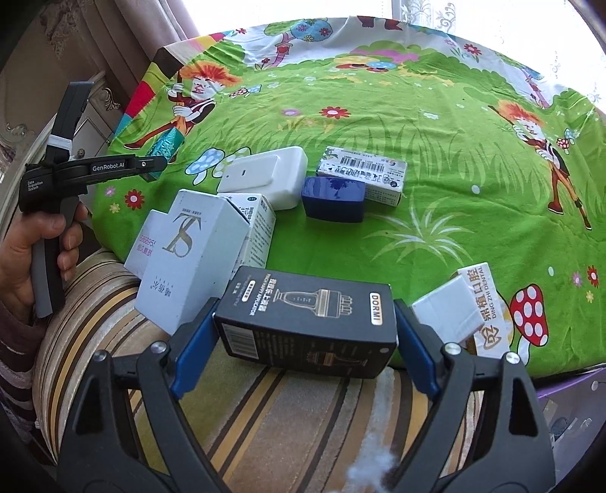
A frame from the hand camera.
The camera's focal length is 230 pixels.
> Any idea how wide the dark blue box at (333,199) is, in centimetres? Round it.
Something like 5 centimetres.
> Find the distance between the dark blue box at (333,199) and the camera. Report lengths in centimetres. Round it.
It's 17 centimetres away.
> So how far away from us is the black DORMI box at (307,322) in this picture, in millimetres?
It's about 93 millimetres away.
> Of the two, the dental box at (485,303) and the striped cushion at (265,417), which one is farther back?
That would be the dental box.
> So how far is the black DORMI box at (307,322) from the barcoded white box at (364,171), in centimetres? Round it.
I'd say 13 centimetres.
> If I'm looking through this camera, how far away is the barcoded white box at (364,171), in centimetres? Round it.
That's 18 centimetres.
